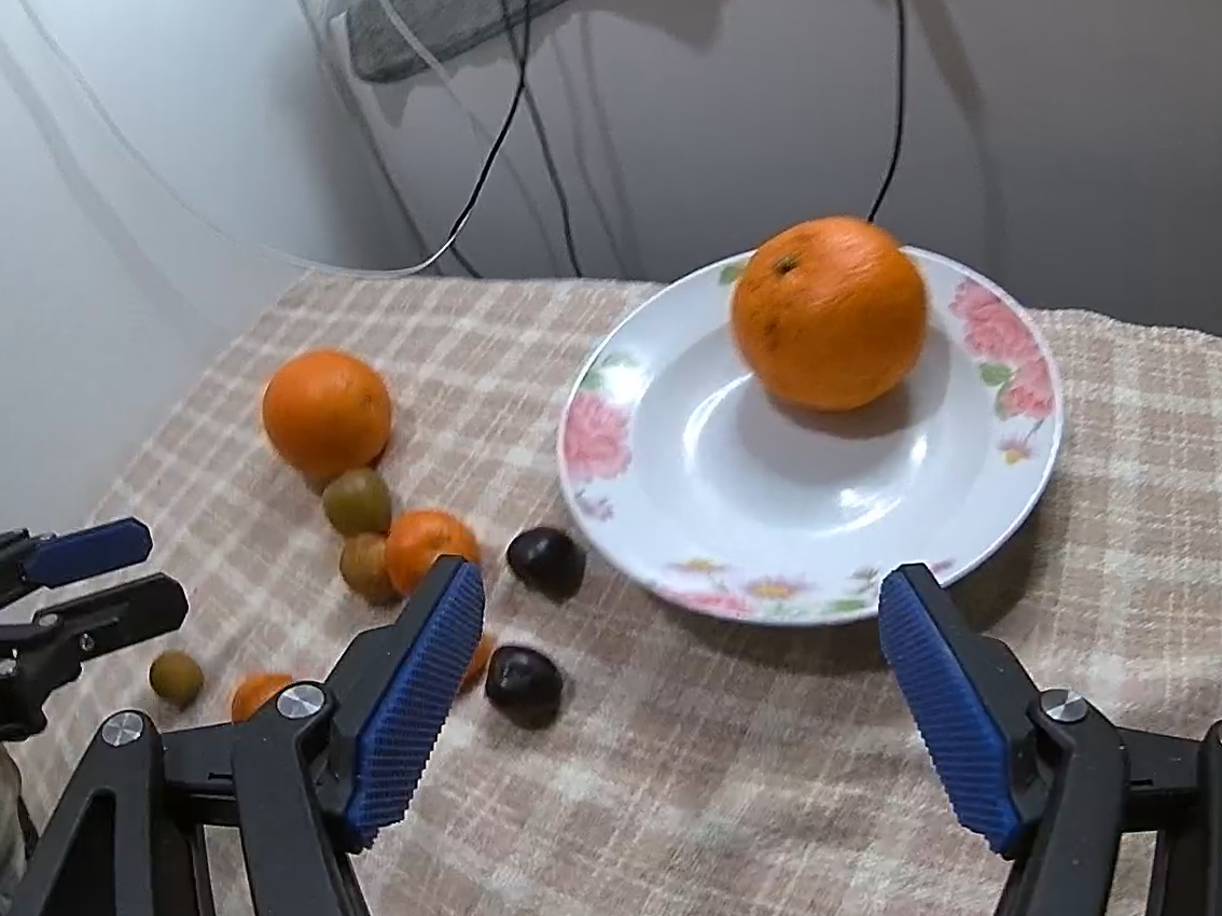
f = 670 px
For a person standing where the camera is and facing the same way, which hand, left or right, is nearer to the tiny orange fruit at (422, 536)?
left
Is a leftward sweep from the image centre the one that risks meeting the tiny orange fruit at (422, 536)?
yes
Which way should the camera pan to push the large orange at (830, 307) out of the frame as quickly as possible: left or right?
left
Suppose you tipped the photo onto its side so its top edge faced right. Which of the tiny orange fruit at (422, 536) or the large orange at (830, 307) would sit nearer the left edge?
the tiny orange fruit
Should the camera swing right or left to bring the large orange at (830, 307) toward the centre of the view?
right
